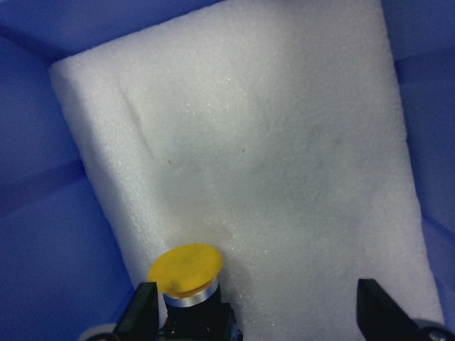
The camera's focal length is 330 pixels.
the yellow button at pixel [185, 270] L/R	Left.
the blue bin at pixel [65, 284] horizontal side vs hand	Left.
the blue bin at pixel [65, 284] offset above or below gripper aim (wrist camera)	Up: 0.6cm.
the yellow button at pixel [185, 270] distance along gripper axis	0.9cm.
